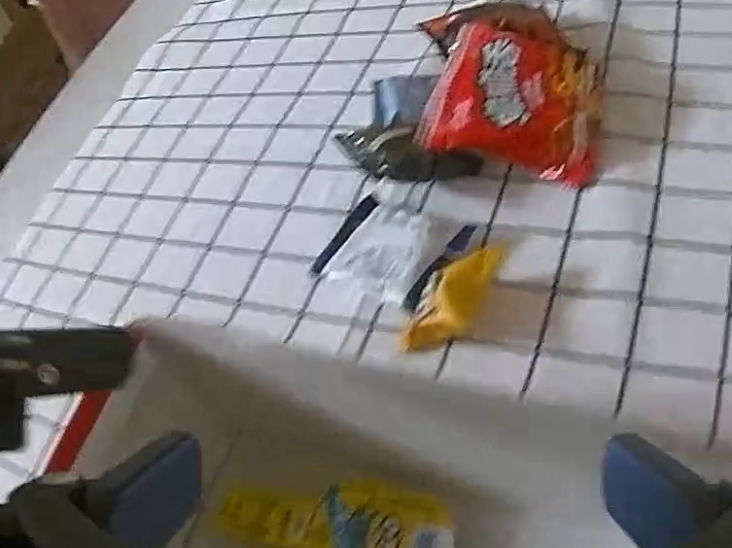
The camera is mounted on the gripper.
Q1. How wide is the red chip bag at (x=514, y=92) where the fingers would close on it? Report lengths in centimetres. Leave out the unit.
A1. 9.8

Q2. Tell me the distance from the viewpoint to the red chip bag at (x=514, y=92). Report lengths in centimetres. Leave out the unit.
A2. 41.5

